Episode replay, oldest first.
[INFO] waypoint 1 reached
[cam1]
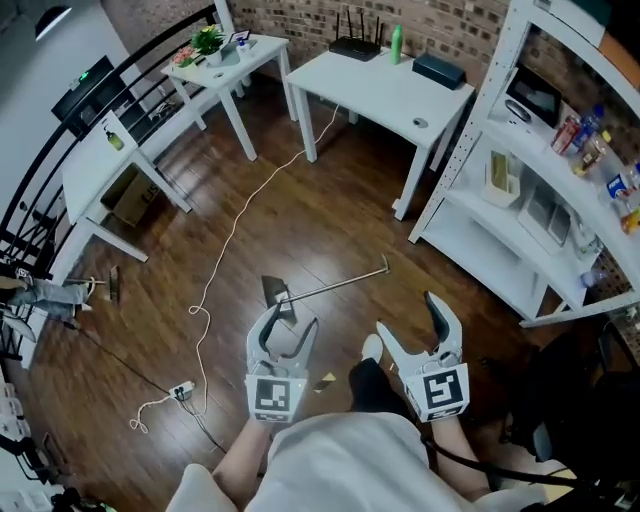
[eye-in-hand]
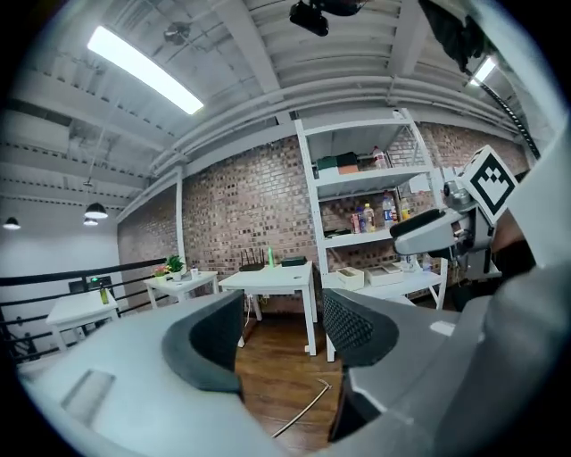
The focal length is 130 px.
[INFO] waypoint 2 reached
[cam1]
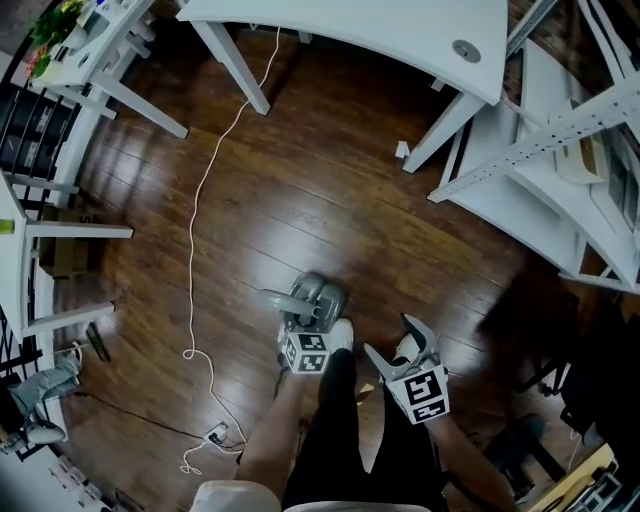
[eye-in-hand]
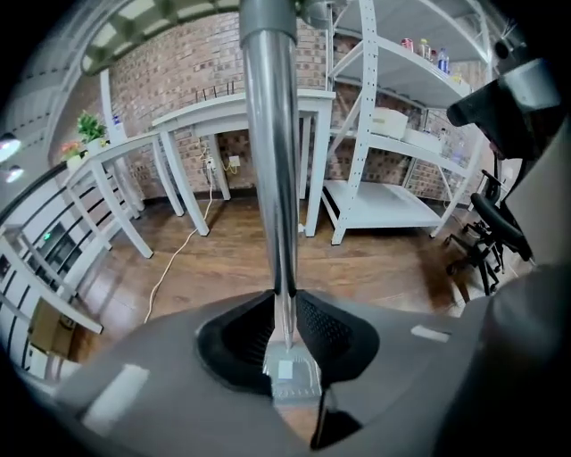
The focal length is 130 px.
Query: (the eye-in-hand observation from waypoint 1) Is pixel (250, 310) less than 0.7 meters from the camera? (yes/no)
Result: No
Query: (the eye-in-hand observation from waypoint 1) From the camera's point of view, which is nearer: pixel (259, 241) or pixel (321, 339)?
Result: Pixel (321, 339)
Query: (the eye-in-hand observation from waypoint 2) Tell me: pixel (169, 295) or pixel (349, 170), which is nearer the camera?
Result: Pixel (169, 295)
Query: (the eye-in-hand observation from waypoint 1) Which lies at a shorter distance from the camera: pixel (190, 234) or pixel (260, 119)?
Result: Pixel (260, 119)
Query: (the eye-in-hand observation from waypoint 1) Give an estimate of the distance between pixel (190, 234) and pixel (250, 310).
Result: ~1.52 meters
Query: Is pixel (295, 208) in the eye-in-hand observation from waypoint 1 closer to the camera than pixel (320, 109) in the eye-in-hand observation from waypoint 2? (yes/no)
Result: No
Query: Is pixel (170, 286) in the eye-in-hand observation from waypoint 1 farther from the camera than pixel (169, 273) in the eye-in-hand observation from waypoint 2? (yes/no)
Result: Yes
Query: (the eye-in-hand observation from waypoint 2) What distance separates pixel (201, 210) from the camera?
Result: ~1.13 meters
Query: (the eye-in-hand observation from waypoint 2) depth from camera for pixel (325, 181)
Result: ~1.12 meters
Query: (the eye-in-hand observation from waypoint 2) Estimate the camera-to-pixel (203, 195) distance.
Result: ~1.25 meters
